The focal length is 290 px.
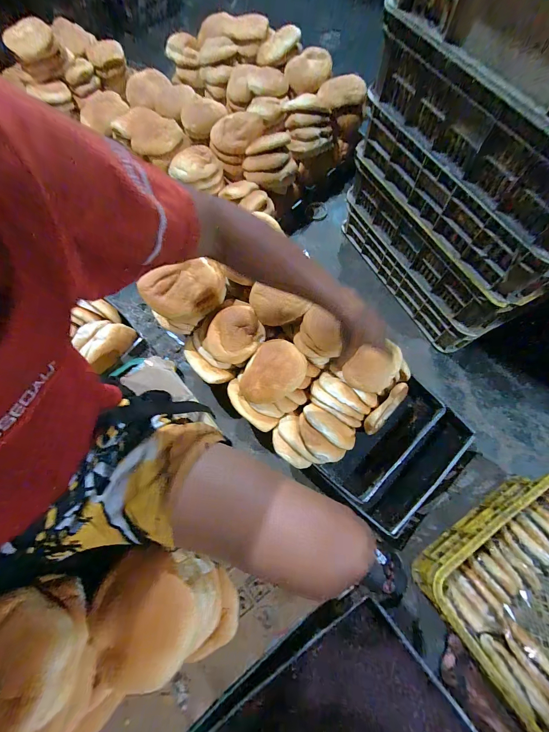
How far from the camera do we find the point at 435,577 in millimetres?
615

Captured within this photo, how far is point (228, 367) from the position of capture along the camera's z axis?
781mm

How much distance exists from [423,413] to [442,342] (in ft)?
0.765

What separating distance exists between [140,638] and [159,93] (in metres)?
1.587

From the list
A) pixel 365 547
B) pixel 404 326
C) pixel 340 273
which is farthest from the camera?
pixel 340 273

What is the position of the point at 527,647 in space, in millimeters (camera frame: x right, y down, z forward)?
(551, 614, 623)

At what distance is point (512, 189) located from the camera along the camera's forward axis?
54.8 centimetres

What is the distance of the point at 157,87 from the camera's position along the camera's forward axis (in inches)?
43.80

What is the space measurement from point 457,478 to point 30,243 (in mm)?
989

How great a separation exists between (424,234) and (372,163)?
9.84 inches

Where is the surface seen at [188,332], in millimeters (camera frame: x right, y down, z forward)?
(-241, -91, 817)

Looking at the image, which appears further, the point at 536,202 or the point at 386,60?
the point at 386,60

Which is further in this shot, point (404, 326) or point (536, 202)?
point (404, 326)

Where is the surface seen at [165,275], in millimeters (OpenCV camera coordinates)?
(-258, -211, 690)

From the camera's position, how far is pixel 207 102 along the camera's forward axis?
109.4cm

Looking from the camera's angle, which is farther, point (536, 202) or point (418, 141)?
point (418, 141)

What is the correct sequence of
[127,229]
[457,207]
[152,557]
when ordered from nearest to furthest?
[127,229] → [152,557] → [457,207]

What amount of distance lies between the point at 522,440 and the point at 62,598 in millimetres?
1115

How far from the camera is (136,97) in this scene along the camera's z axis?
1108mm

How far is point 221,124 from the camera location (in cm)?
98.8

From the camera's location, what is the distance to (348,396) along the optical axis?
731 millimetres

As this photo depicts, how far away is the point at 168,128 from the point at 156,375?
952 millimetres

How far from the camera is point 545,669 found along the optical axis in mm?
602
